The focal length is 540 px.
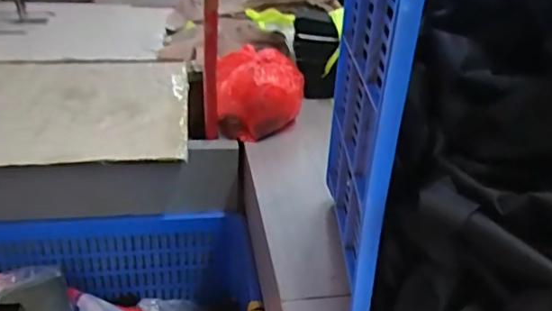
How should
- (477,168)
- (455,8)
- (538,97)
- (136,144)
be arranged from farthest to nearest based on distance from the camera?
(136,144) > (455,8) > (477,168) > (538,97)

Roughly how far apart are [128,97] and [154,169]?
247 millimetres

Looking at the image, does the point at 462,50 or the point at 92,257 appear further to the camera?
the point at 92,257

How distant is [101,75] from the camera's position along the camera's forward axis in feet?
3.666

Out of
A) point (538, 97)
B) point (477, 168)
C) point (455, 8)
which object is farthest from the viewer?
point (455, 8)

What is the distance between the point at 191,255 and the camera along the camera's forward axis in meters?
1.018

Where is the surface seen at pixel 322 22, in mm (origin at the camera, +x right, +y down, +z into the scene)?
(94, -266, 1083)

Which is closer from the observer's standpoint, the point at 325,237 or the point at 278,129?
the point at 325,237

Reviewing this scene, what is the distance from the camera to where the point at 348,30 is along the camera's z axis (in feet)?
2.129

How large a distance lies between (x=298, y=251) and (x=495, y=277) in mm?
317

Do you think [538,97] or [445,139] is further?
[445,139]

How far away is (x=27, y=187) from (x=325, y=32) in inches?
24.48

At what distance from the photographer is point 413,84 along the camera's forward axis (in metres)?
0.458

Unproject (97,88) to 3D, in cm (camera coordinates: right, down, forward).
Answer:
(-35.8, -13.4, 108.7)

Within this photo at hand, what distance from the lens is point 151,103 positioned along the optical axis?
1.038 meters

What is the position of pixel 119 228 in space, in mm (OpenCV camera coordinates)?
(-280, 130, 964)

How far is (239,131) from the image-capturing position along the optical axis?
968mm

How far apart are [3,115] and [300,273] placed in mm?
635

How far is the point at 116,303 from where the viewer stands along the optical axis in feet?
3.396

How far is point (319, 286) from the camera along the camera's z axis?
0.643 metres

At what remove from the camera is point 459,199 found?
41.2cm

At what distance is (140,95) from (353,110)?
0.587m

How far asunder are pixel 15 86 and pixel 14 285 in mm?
393
